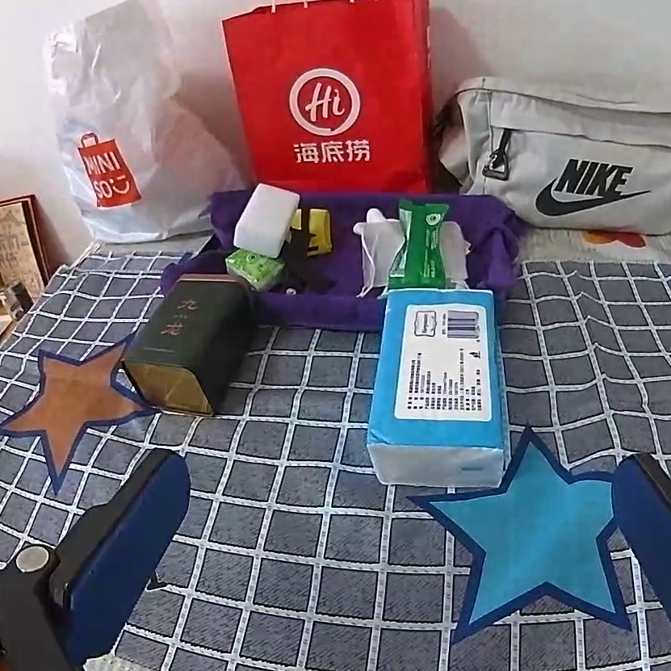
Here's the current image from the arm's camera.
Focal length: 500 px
[INFO] the blue tissue pack_width: 8.9 centimetres
[INFO] distance between the red bag at (x=331, y=77) and the green packet at (x=416, y=266): 24.8 centimetres
[INFO] camera proximity the dark box vs the blue star at (x=537, y=536): the blue star
